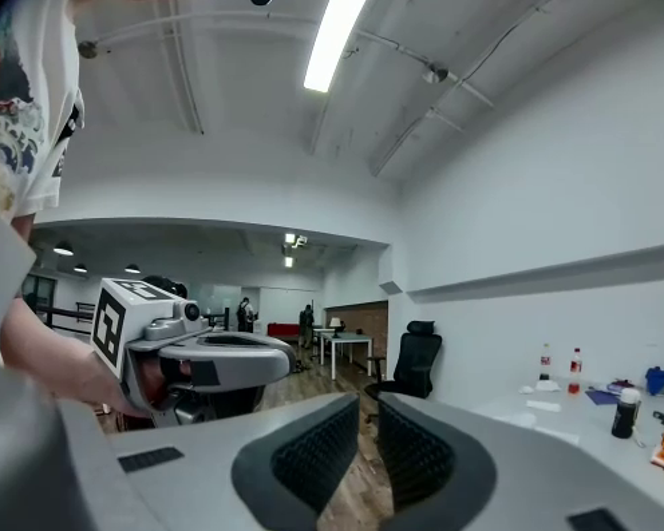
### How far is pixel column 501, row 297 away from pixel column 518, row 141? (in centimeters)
About 131 centimeters.

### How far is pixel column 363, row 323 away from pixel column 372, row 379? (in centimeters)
About 124 centimeters.

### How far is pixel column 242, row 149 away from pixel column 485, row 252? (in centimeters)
About 296 centimeters.

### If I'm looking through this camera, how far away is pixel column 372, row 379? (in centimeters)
About 322 centimeters.

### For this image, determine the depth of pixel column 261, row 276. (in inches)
About 200 inches.

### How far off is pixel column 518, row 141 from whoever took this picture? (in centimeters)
About 112 centimeters.

